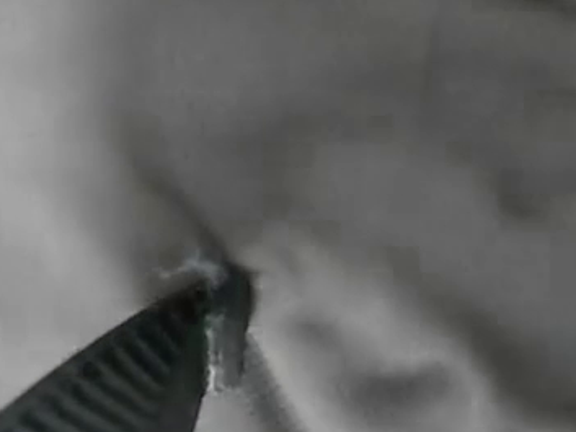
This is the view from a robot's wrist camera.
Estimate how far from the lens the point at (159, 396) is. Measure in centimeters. Approximately 10.6cm.
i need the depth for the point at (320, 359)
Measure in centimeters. Approximately 12.5cm.
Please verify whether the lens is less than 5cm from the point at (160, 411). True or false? False.
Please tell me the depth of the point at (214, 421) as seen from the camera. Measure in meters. Approximately 0.130m.
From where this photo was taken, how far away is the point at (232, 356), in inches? Approximately 5.0in.
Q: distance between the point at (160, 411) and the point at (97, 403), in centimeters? Approximately 0.9cm.
